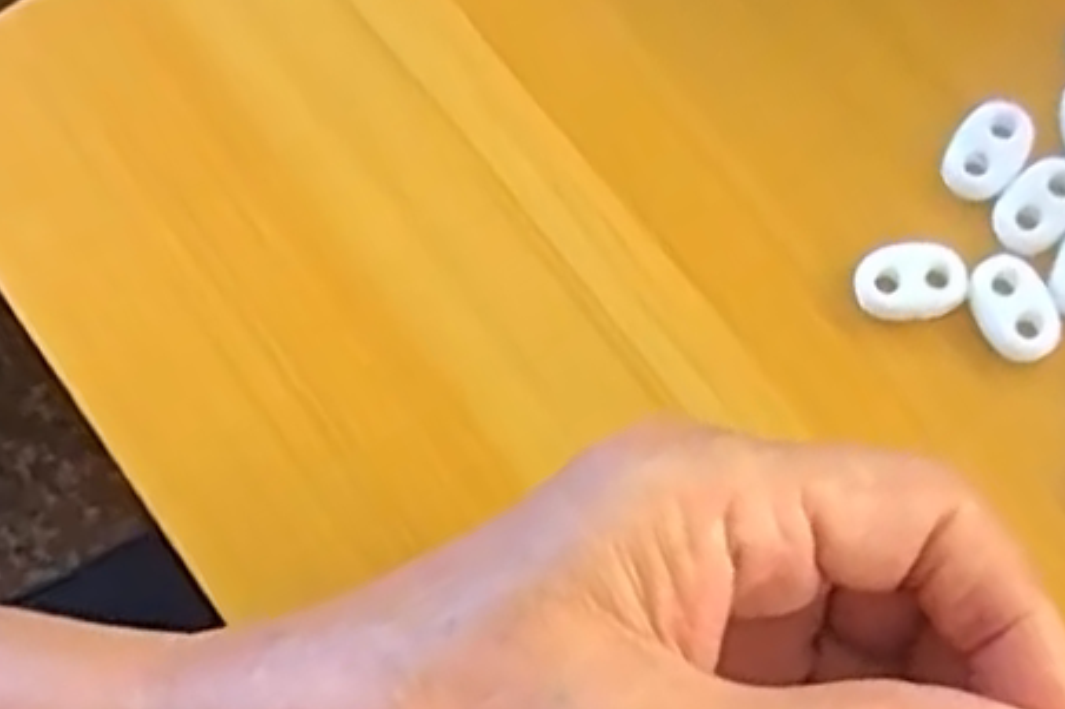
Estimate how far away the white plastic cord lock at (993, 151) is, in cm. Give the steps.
Opposite edges: (1024, 107), (953, 195)
True size: about 2.3 cm
Apparent size = sqrt((1024 - 953)^2 + (195 - 107)^2) = 113 px
Focal length: about 1370 px
Depth = focal length * true size / apparent size = 1370 * 2.3 / 113 = 27.9 cm
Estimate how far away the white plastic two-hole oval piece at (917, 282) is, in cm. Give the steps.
Opposite edges: (851, 282), (968, 282)
True size: about 2.4 cm
Apparent size = 968 - 851 = 117 px
Depth = focal length * true size / apparent size = 1370 * 2.4 / 117 = 28.1 cm
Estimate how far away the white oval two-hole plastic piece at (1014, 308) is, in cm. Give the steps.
Opposite edges: (986, 258), (1042, 360)
True size: about 2.4 cm
Apparent size = sqrt((1042 - 986)^2 + (360 - 258)^2) = 116 px
Depth = focal length * true size / apparent size = 1370 * 2.4 / 116 = 28.3 cm
